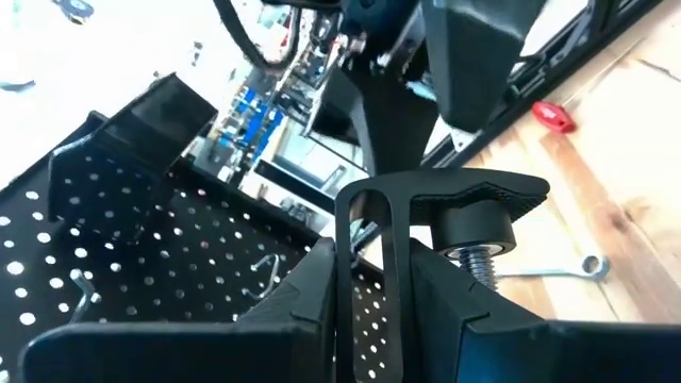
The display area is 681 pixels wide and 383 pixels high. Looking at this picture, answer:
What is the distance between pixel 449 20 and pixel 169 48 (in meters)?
4.367

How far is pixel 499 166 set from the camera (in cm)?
46.1

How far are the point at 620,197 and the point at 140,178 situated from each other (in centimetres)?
38.3

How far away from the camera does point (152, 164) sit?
0.200 metres

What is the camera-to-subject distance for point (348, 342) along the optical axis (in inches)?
3.27

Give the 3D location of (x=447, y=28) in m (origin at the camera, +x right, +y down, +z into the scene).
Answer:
(0.029, -0.047, 0.096)

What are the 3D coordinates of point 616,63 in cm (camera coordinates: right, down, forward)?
(30.4, -14.5, 37.9)

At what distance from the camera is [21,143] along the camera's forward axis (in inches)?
91.35

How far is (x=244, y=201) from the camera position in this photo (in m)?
0.349

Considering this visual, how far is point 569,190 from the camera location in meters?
0.352

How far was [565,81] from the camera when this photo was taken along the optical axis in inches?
16.96

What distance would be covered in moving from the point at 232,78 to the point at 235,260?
14.717ft

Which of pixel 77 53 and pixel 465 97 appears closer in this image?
pixel 465 97

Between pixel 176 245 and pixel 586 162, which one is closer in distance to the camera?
pixel 176 245

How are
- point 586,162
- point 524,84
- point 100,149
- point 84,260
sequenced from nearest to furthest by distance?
point 100,149
point 84,260
point 586,162
point 524,84

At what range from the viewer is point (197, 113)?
0.239 meters

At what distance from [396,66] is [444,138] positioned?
436 millimetres
